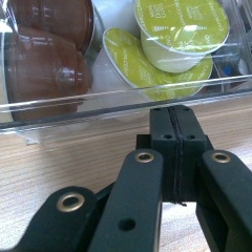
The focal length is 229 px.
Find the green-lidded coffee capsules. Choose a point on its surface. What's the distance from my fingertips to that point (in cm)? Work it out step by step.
Where the fingertips would meet: at (174, 130), depth ≈ 11.2 cm
Green-lidded coffee capsules: at (178, 31), depth ≈ 11.7 cm
Ahead = object depth − fingertip depth = 11.7 − 11.2 = 0.5 cm
Right of the fingertips ≈ 0.3 cm
Down from the fingertips ≈ -5.1 cm
Straight-line distance = √(ahead² + right² + down²) = √(0.5² + 0.3² + (-5.1)²) = 5.1 cm
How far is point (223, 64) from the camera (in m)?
0.16
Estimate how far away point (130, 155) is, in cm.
7.9
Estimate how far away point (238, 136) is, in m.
0.20
